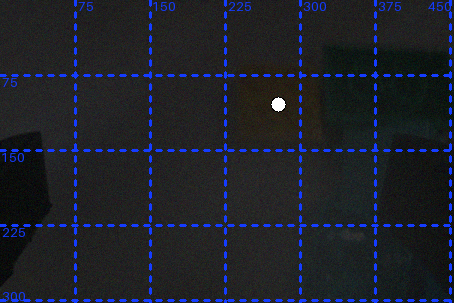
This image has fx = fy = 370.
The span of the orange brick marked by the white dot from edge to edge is 3.1 centimetres.
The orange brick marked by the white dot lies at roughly 14.1 centimetres from the camera.
